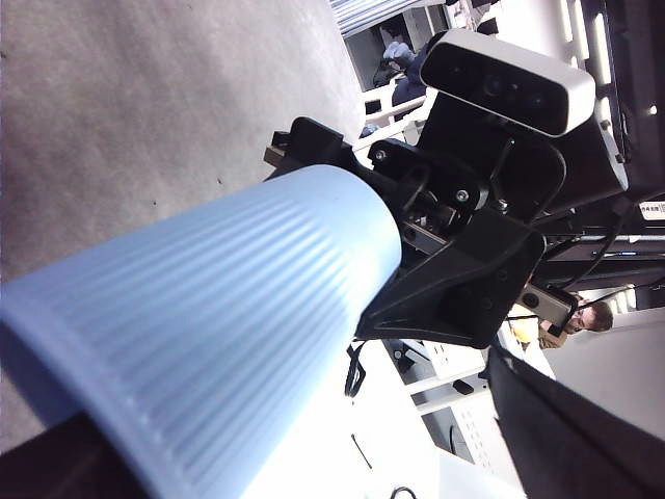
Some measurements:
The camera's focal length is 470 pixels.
Relative to the end effector, the cup at x=209, y=323 falls on the left.
Going by the hand-eye camera, the hand must shift toward the cup at x=209, y=323 up.
